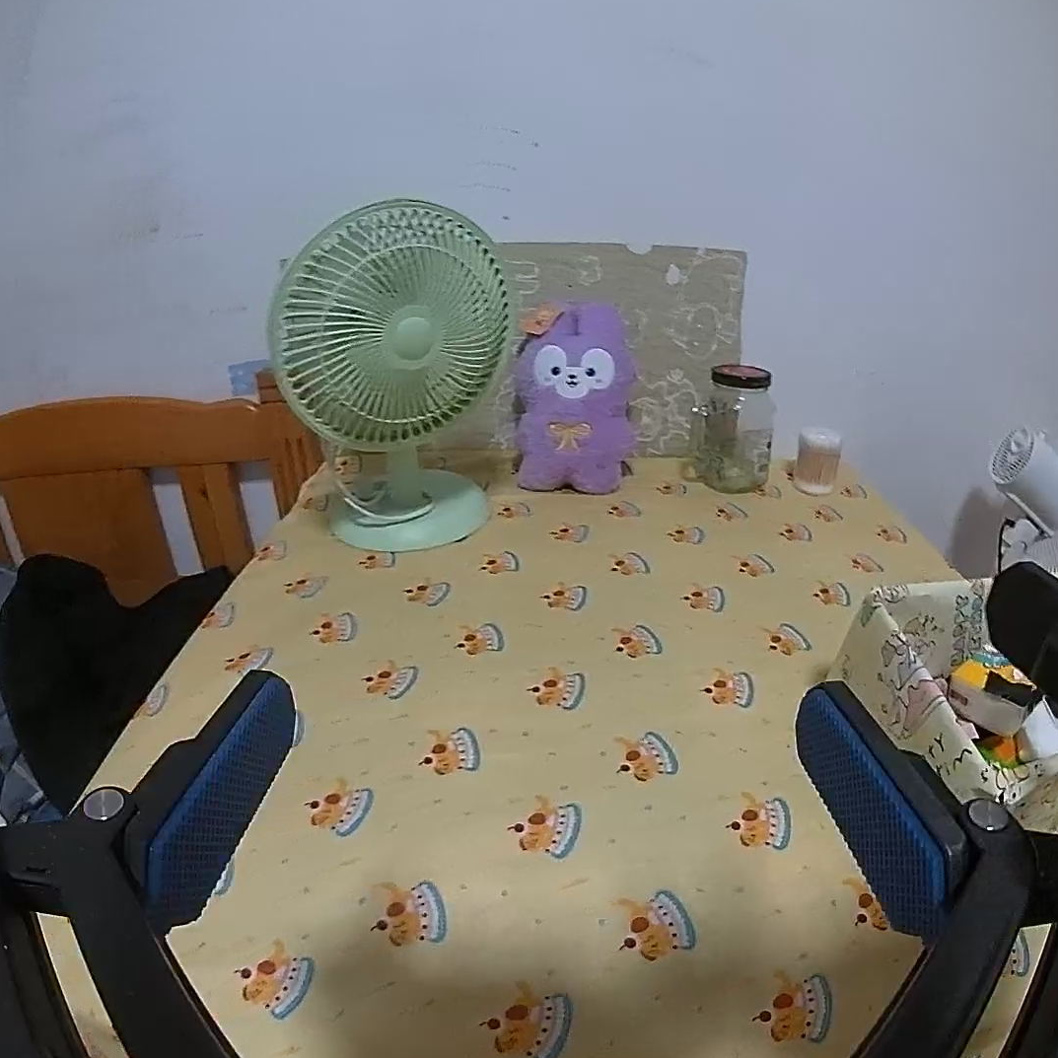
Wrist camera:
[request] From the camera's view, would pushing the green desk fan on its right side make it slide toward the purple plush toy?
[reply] no
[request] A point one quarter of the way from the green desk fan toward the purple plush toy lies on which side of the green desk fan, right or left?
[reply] right
